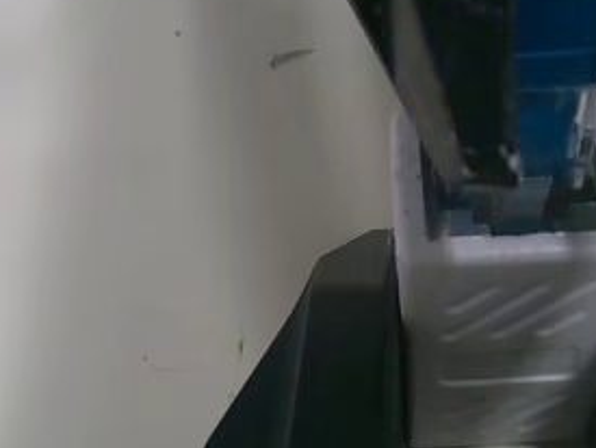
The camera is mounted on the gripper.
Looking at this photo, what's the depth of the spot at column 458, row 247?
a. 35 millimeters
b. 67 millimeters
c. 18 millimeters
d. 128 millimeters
b. 67 millimeters
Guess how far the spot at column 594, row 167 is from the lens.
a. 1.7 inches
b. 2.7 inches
b. 2.7 inches
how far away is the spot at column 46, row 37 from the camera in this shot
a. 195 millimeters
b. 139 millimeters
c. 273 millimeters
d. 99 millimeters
b. 139 millimeters
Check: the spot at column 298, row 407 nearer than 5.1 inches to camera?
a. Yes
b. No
a. Yes
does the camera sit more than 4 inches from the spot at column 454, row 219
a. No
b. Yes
a. No
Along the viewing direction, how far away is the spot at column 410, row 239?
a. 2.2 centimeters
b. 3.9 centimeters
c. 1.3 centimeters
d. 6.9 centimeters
d. 6.9 centimeters
